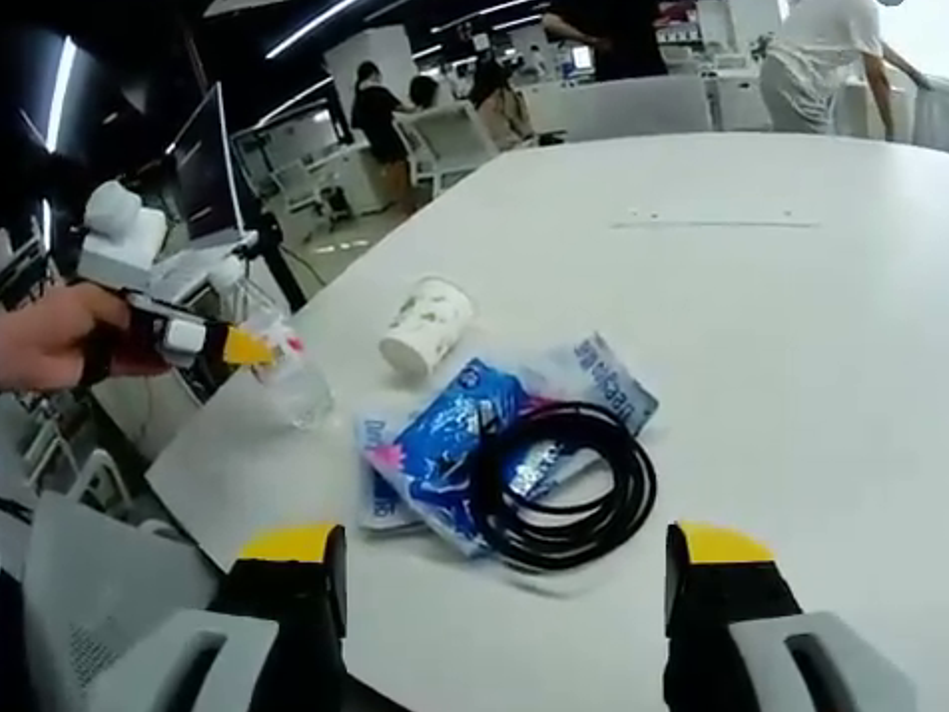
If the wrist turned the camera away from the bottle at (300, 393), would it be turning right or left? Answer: right
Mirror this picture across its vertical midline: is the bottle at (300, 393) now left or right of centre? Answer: right
